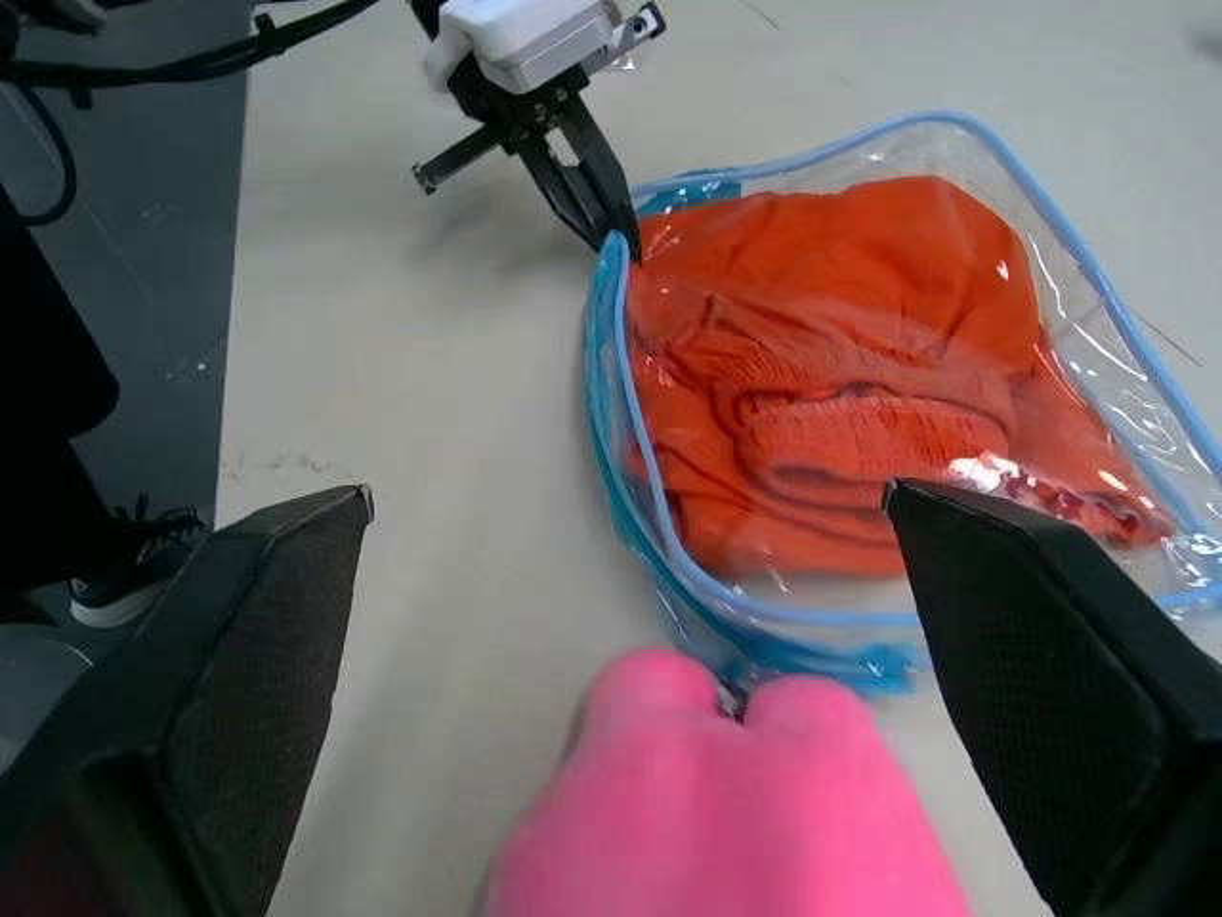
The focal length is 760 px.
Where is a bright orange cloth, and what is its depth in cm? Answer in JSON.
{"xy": [833, 344], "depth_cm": 27.4}
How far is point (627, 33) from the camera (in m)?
0.272
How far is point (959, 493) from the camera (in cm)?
9.0
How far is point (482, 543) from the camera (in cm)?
26.2
